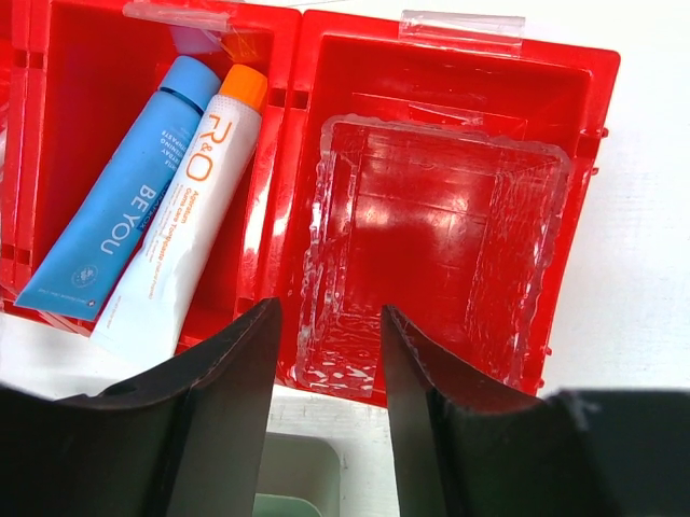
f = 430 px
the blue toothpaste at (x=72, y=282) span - 150 mm
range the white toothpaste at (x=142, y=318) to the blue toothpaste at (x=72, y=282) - 38 mm
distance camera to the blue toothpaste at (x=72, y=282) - 213 mm
